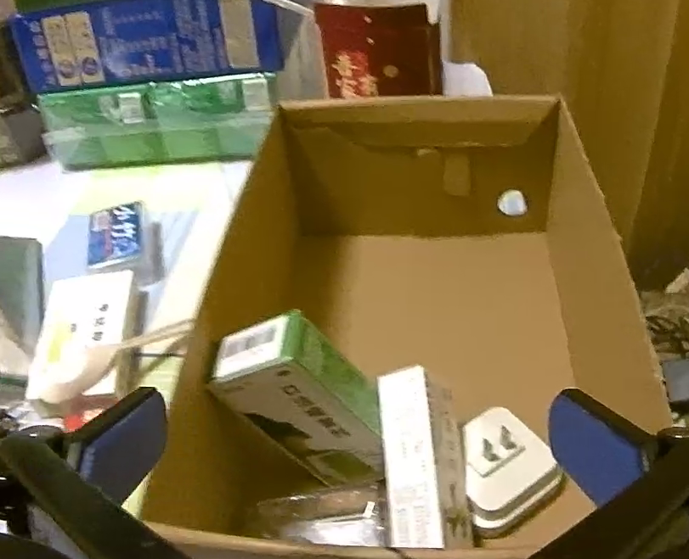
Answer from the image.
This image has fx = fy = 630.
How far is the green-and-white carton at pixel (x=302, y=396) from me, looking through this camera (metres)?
0.305 m.

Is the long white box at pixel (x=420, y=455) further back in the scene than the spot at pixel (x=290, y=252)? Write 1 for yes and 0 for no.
0

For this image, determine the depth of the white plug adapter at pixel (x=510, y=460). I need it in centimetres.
33.9 cm.

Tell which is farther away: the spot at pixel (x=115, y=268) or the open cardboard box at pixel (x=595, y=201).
The spot at pixel (x=115, y=268).

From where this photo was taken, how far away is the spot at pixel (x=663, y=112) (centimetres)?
79.6 cm.

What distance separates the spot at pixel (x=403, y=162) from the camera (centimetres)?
47.8 cm.

